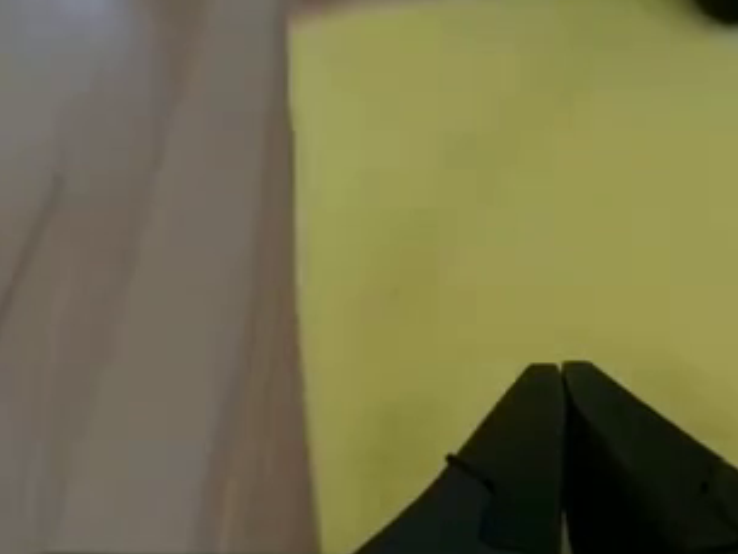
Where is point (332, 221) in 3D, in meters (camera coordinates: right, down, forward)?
(-0.007, -0.011, 0.160)

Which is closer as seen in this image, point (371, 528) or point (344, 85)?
point (371, 528)

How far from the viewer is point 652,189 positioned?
14.7cm

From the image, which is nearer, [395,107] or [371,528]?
[371,528]

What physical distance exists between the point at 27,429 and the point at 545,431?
10.6cm

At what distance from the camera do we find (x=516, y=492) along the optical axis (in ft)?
0.219

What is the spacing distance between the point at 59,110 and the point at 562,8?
12.7cm

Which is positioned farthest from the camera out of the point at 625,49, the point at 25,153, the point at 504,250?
the point at 25,153

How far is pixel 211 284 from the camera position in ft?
0.531

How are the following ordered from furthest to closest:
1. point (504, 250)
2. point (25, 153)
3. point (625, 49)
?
1. point (25, 153)
2. point (625, 49)
3. point (504, 250)

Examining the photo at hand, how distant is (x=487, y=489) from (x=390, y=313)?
0.253ft

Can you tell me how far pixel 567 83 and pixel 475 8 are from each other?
0.038 metres

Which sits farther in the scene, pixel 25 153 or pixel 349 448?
pixel 25 153

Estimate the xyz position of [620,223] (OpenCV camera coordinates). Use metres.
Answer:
(0.048, -0.010, 0.144)

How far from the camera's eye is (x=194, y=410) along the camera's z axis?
0.145 metres

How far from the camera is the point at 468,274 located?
0.475 ft

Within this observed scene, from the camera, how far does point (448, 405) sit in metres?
0.130

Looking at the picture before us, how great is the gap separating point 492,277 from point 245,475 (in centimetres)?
5.5

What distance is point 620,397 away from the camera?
8.9 centimetres

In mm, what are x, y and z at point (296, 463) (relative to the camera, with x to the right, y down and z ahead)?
(-11, 31, 135)

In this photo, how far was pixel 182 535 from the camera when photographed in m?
0.132

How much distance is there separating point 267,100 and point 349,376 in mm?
85

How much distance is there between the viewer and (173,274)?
0.166 m
